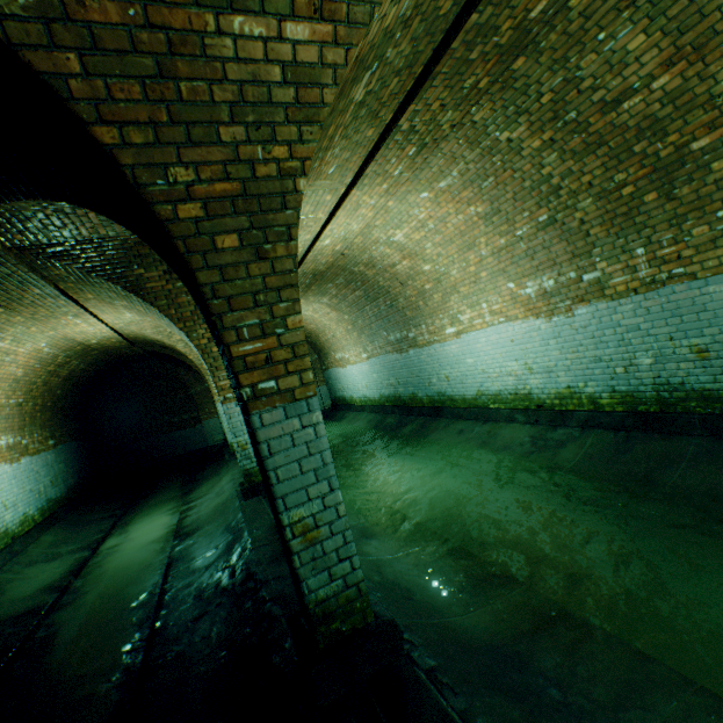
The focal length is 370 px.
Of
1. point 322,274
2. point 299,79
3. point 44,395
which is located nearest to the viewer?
point 299,79

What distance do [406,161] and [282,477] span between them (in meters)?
4.28

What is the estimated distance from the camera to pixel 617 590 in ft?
10.2

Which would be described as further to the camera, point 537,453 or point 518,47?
point 537,453

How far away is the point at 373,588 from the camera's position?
3252 mm

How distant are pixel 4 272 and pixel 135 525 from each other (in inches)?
266

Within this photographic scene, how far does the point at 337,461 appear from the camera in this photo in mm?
9791

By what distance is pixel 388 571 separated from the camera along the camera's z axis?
3749 millimetres

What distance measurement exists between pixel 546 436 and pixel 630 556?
2.84 meters

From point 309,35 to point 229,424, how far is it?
6140mm

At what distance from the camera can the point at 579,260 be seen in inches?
207

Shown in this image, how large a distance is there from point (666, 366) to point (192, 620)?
6381 mm

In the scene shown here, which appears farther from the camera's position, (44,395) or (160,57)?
(44,395)

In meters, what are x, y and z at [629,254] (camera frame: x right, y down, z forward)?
(3.38, -1.34, 4.69)

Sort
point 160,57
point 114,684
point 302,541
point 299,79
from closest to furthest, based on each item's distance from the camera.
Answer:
1. point 160,57
2. point 299,79
3. point 302,541
4. point 114,684

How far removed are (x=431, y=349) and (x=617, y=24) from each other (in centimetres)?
654

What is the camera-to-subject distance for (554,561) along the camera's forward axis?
3.67m

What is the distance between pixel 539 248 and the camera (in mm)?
5696

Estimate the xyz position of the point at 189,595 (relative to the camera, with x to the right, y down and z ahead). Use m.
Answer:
(-2.15, 2.94, 4.63)

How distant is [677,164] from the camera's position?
12.9ft

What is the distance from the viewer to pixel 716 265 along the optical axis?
3.99 m

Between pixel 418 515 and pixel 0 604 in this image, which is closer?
pixel 418 515

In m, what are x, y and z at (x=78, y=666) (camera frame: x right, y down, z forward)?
(-3.12, 3.37, 4.08)
